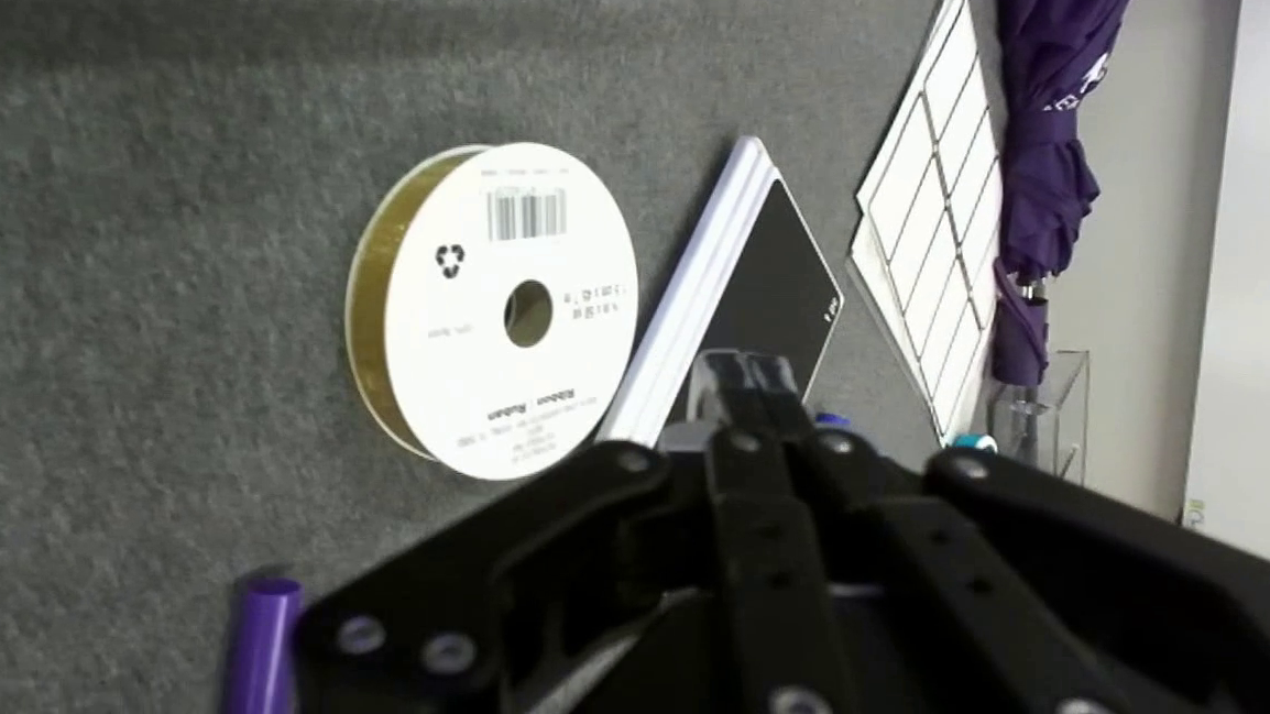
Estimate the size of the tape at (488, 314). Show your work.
Physical size: about 9.7 cm
Edge pixels: (491, 145), (491, 480)
Size in pixels = 480 - 145 = 335 px
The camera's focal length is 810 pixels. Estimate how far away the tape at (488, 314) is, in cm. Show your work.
Depth = focal length * physical size / size in pixels = 810 * 9.7 / 335 = 23.5 cm
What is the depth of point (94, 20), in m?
0.166
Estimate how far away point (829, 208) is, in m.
0.438
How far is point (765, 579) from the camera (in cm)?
8.9
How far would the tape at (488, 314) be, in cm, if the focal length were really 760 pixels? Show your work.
Depth = focal length * physical size / size in pixels = 760 * 9.7 / 335 = 22.0 cm
